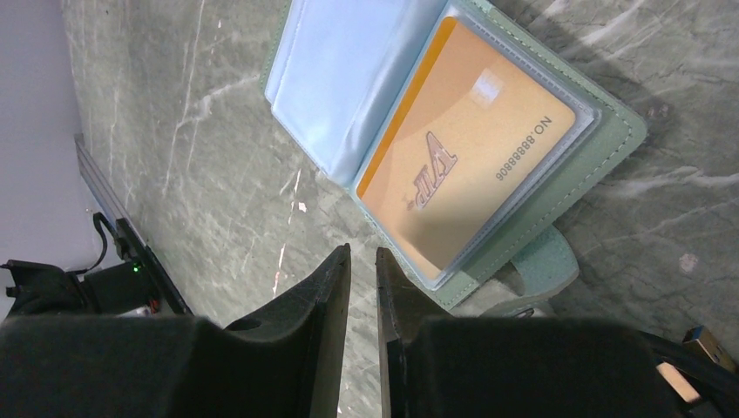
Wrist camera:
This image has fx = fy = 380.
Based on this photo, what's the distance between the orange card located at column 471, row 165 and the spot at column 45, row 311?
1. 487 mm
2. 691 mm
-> 1.
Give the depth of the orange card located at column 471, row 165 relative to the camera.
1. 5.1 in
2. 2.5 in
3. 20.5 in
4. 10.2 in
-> 1.
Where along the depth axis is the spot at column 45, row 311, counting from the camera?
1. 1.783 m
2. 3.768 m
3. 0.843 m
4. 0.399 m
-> 4.
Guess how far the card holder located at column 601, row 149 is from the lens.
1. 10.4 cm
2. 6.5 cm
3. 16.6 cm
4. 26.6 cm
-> 1.
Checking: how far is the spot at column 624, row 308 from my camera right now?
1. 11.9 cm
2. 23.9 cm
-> 1.
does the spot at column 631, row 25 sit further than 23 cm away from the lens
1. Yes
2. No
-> 2.
